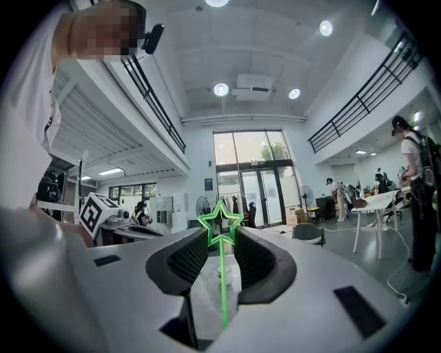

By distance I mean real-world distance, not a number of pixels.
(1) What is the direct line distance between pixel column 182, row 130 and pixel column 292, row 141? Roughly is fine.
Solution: ~5.0 m.
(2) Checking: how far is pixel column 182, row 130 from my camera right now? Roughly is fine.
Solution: ~4.1 m.
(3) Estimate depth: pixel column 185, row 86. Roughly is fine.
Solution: ~3.2 m.
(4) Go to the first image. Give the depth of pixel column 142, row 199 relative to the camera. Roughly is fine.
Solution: ~3.6 m.
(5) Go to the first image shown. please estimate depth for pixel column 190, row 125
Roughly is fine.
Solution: ~4.2 m.
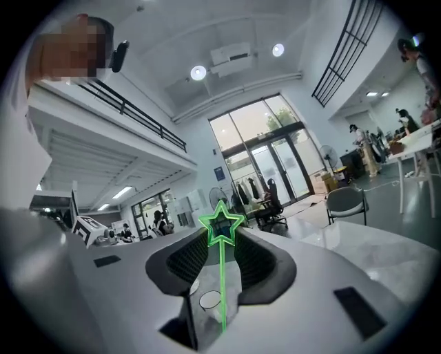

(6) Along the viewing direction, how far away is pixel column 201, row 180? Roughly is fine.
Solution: ~3.5 m.
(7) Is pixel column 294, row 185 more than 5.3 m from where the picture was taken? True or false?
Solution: False.
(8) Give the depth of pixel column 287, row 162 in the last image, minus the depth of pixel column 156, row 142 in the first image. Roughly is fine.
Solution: 1.4 m.
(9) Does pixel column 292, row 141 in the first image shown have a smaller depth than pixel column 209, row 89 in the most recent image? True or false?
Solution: False.
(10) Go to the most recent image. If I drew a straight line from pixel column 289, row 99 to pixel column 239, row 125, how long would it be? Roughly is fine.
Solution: ~2.4 m.
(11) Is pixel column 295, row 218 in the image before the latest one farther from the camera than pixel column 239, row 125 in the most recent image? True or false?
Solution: False.
